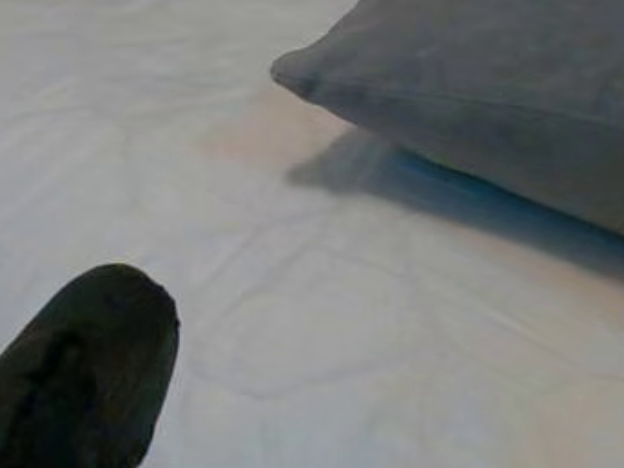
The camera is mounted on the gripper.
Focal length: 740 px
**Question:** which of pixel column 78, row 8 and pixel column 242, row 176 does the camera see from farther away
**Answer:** pixel column 78, row 8

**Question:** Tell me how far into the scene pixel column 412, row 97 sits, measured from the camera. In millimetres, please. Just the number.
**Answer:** 334

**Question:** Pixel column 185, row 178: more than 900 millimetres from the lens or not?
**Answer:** no

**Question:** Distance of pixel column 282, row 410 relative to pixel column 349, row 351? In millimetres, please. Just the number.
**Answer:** 39

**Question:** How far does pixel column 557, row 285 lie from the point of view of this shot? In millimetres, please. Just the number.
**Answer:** 333

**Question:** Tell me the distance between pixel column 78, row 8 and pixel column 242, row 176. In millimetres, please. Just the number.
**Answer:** 281

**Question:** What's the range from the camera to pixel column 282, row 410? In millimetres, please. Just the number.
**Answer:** 302

